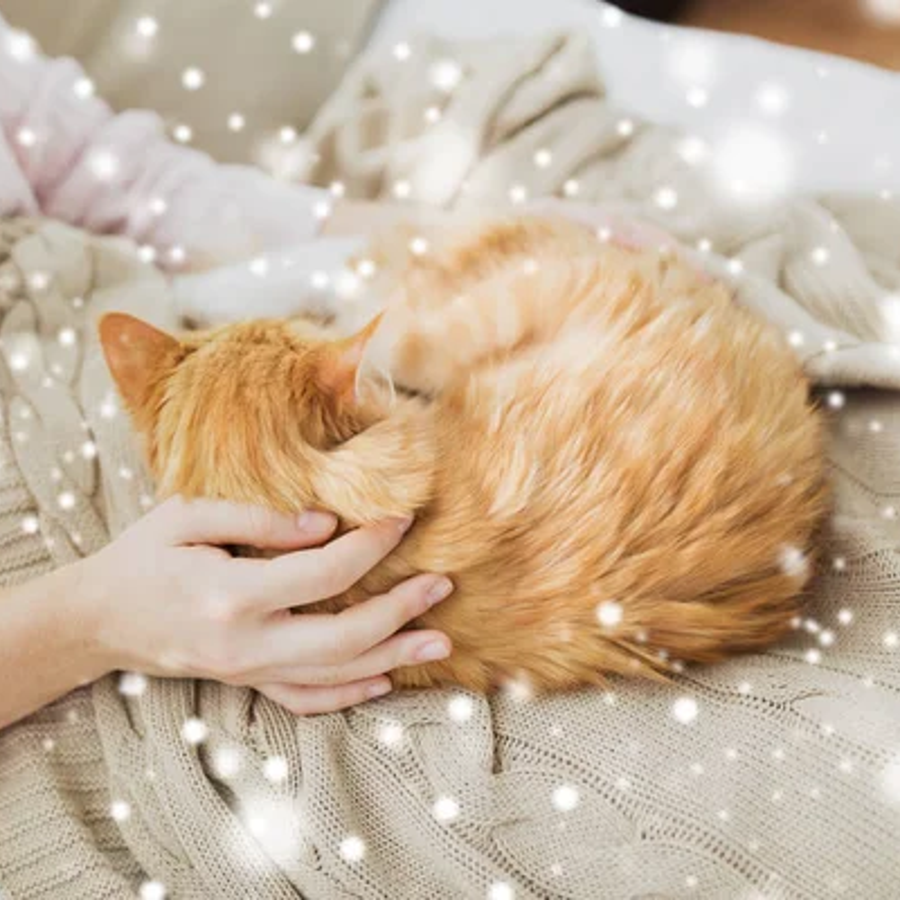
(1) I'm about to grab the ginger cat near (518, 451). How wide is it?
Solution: 8.8 inches
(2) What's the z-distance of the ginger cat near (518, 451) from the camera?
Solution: 25.9 inches
